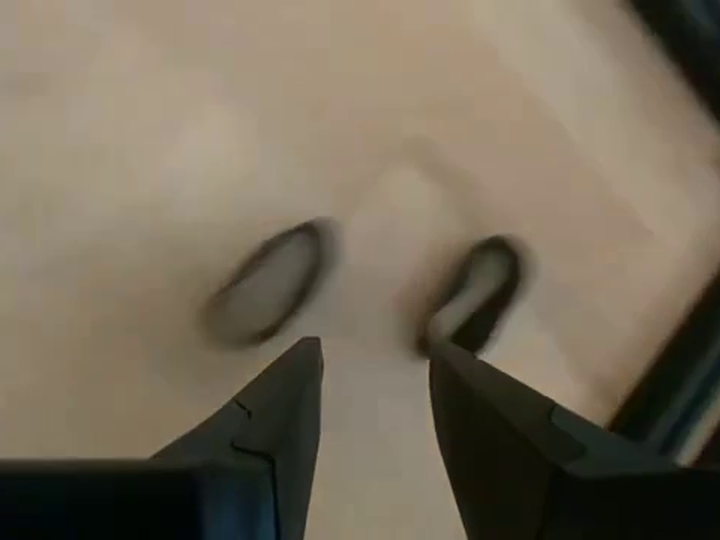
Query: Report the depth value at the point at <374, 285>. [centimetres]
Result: 18.9
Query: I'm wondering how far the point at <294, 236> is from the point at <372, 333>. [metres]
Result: 0.049
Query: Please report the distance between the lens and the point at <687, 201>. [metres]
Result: 0.236
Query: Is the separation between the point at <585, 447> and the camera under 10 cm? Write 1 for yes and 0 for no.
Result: 1
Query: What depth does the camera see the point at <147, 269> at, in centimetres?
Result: 16.2
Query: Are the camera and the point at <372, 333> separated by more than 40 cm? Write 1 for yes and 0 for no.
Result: 0
